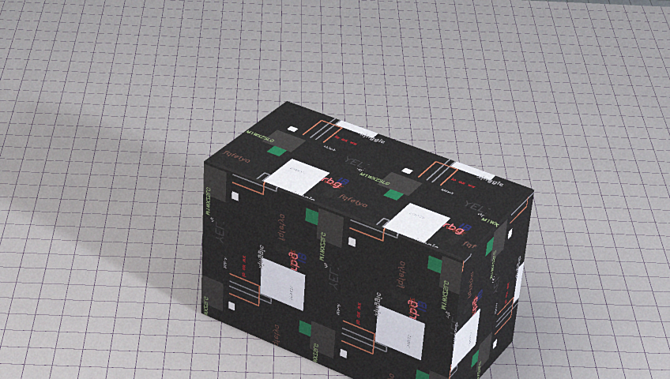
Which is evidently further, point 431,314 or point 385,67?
point 385,67

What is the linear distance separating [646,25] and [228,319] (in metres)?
0.40

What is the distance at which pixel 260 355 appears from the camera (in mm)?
740

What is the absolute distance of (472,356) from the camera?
71.7 centimetres

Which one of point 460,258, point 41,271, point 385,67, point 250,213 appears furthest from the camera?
point 385,67

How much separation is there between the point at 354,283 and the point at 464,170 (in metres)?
0.07

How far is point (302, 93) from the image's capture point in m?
0.94

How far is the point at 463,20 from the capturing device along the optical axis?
1029 millimetres

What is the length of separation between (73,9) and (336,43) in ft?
0.53

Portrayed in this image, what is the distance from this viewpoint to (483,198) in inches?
27.77

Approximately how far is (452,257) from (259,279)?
4.03 inches

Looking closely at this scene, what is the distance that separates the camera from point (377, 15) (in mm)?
1027

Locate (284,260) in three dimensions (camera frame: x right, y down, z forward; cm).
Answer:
(-2.1, 3.1, 72.0)

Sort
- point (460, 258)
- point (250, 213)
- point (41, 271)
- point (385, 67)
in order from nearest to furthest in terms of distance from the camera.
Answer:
point (460, 258) → point (250, 213) → point (41, 271) → point (385, 67)

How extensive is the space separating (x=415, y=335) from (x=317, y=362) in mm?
58

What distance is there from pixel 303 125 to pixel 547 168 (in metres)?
0.19

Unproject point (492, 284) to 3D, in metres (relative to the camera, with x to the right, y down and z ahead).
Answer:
(0.066, 0.040, 0.708)

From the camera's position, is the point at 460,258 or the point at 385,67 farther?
the point at 385,67

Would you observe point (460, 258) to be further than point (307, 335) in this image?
No

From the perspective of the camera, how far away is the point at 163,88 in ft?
3.07

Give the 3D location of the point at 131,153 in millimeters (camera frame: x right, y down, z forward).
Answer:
(-106, -19, 876)

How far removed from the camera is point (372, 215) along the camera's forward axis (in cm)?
69.0

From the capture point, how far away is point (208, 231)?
73.6 centimetres
